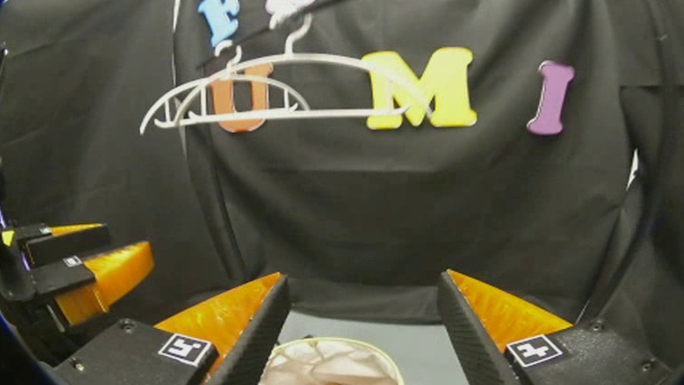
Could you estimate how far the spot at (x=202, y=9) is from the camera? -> about 98.0 cm
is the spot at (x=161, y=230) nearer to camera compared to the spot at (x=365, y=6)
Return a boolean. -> false
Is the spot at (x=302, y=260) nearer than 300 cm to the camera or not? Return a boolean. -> true
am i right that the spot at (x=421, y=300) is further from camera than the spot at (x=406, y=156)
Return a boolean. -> true
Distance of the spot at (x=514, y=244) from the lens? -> about 100.8 cm
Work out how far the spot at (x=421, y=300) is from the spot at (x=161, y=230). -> about 135.8 cm
